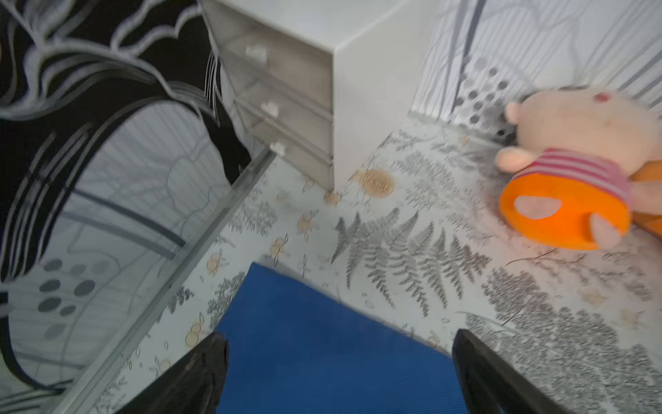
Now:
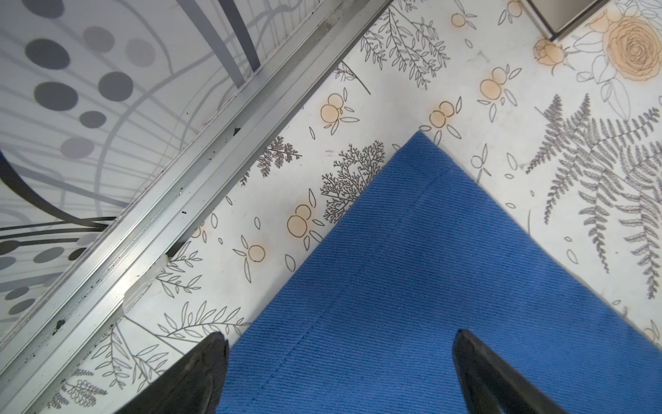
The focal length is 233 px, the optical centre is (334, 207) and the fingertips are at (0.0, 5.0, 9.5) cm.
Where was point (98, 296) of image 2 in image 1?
out of view
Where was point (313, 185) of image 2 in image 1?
[202, 310]
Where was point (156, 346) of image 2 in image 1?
out of view
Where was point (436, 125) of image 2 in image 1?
[274, 253]
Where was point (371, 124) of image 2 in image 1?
[236, 263]
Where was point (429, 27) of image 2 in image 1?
[266, 204]
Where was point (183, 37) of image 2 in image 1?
[127, 250]
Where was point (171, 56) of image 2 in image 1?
[119, 261]
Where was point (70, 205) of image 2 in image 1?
[41, 373]
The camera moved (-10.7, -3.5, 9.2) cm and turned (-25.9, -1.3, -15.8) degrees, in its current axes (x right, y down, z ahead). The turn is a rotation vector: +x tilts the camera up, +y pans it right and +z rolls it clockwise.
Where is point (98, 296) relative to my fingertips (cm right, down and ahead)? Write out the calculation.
Match in image 1: out of view, so can't triangulate
Estimated depth ≈ 12.8 cm
Right of the camera ≈ -13.1 cm
Down from the camera ≈ 4.6 cm
From the fingertips = (right, down, depth) - fingertips = (-13.1, 4.6, 12.8) - (0.0, 5.0, 9.5) = (-13.1, -0.4, 3.3) cm
Is that point where the fingertips would close? no
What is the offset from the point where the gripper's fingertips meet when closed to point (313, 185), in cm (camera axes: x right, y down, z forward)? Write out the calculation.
Match in image 1: (202, 310)
Lens distortion: small
Corrected for the turn = (202, 310) rotated by (25.9, 1.3, 15.8) degrees = (208, 164)
Disparity in x = 208 - 313 = -105 px
Pixels from centre = 208 - 334 = -126 px
Depth = (focal length * move right - pixels from centre * move ahead) / disparity = (233 * (-10.7) - (-126) * 9.2) / (-105) = (-2493.1 - (-1159.2)) / (-105) = -1333.9 / (-105) = 12.7 cm
Right of the camera = (x - centre x) * depth / focal length = (313 - 334) * 12.7 / 233 = -1.1 cm
Down from the camera = (y - centre y) * depth / focal length = (185 - 207) * 12.7 / 233 = -1.2 cm
From the fingertips = (right, down, depth) - fingertips = (-1.1, -1.2, 12.7) - (0.0, 5.0, 9.5) = (-1.1, -6.2, 3.2) cm
Is that point where the fingertips would close? no
